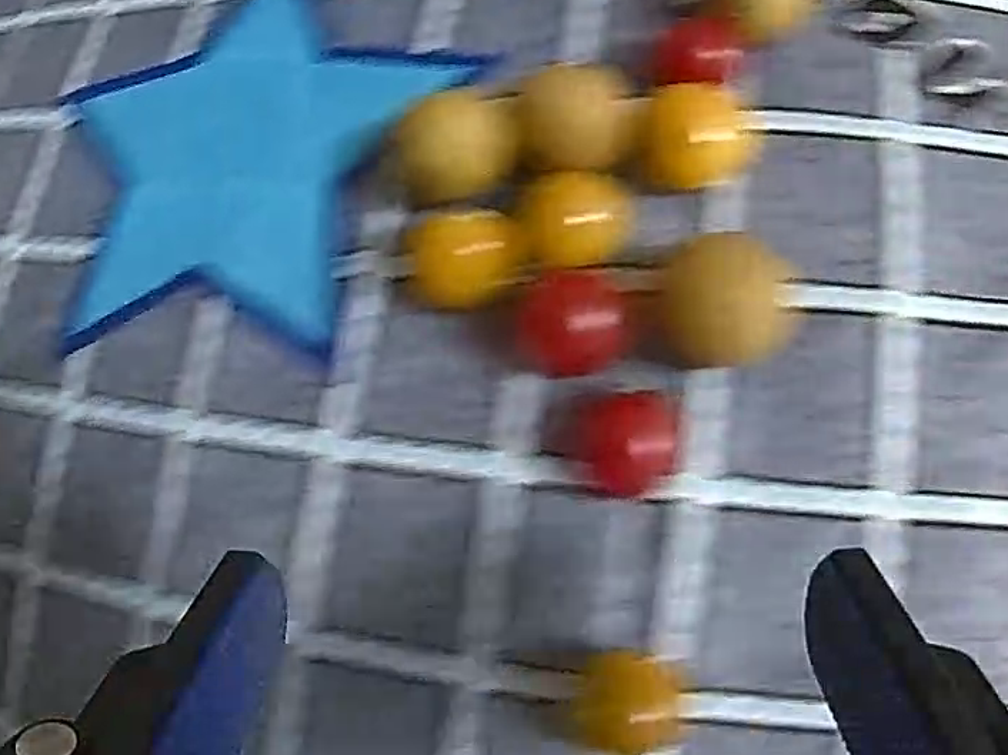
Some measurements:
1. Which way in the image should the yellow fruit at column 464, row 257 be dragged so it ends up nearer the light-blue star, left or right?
Left
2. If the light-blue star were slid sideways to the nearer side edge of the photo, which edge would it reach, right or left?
Left
